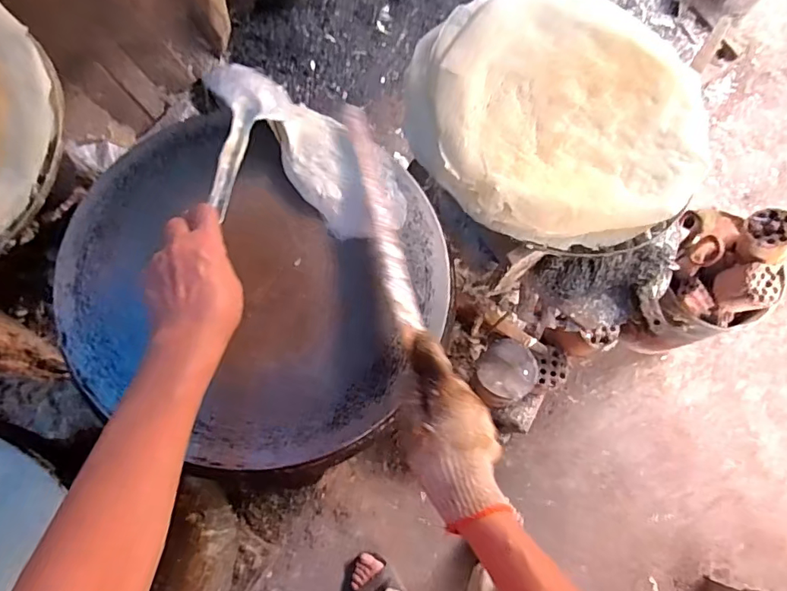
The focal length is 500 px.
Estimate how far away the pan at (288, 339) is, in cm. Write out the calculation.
Opposite edges: (50, 290), (451, 290)
Actual size ≈ 39.8 cm
Size in pixels = 451 - 50 = 401 px
Distance from the camera = focal length · actual size / size in pixels = 500 · 39.8 / 401 = 49.6 cm
